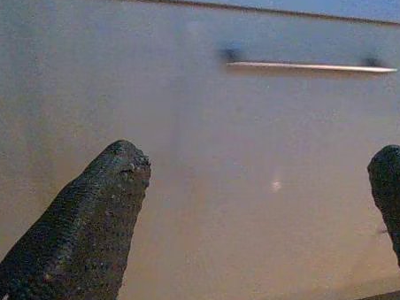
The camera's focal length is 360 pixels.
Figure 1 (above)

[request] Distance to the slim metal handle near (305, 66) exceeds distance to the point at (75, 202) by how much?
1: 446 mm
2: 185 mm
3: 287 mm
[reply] 3
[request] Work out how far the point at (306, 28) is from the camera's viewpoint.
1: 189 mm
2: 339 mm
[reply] 2
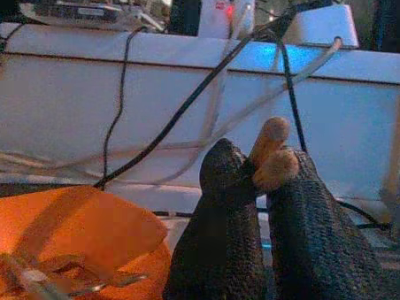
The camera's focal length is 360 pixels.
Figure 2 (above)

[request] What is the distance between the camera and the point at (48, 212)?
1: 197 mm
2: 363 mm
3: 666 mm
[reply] 2
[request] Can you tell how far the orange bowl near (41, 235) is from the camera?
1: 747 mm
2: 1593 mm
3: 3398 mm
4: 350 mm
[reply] 4
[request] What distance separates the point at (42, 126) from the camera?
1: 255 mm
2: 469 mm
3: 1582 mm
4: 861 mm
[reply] 2
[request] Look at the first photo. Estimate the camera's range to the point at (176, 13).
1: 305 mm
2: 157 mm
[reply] 1
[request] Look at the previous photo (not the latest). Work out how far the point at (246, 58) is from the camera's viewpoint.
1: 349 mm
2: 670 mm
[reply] 1
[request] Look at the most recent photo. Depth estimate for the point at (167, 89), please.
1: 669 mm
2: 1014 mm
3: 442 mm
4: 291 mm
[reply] 3
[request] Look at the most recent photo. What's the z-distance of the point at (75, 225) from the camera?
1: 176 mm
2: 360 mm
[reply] 2
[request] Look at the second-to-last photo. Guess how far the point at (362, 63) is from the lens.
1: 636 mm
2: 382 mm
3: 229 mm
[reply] 2
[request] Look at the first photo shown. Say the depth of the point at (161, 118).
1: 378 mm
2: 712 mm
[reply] 1
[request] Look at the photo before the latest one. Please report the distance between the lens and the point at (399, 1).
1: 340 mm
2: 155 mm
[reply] 1
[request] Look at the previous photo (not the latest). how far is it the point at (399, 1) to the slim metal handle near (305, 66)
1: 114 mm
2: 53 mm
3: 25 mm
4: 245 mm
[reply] 1
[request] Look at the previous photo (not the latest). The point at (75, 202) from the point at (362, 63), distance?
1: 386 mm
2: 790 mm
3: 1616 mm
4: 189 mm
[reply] 1
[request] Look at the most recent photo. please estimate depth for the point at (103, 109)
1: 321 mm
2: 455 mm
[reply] 2
